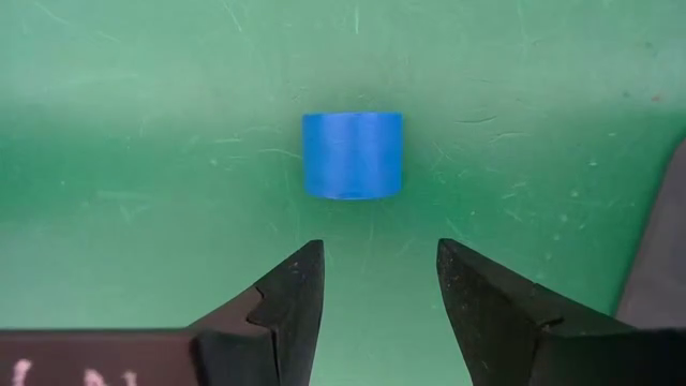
The blue block seen at (x=352, y=156): less than 20 centimeters from camera? Return a boolean. true
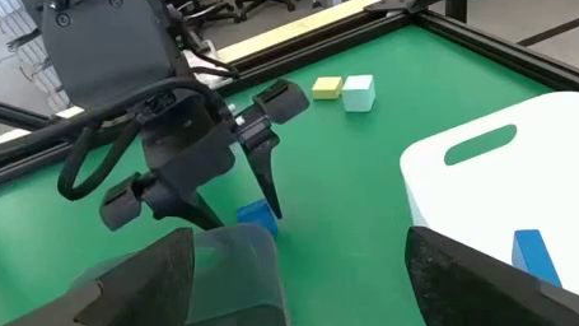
The point at (x=330, y=257): less than 80 centimeters from camera? Return a boolean. true
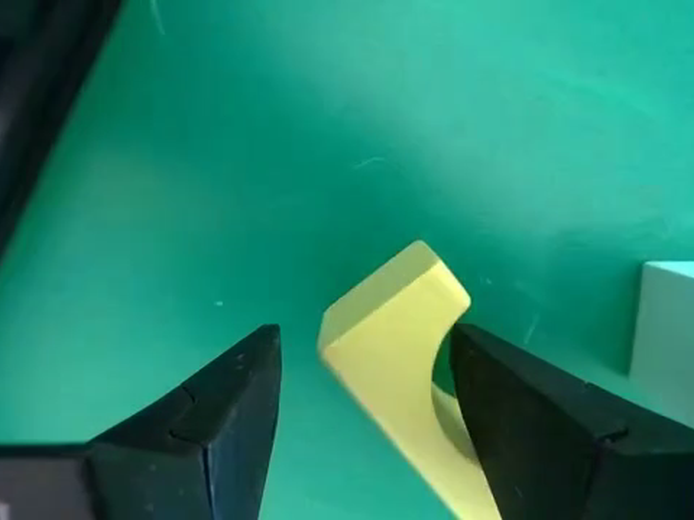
The yellow block seen at (x=391, y=348): less than 4 centimeters from camera? Return a boolean. false
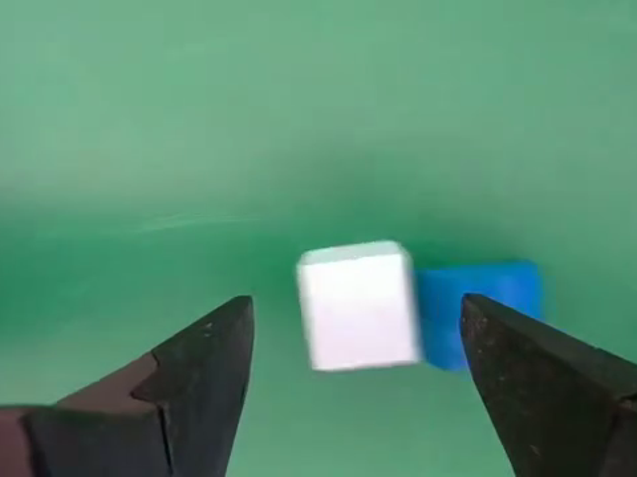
The blue cube seen at (x=446, y=301): less than 10 centimeters from camera? Return a boolean. false
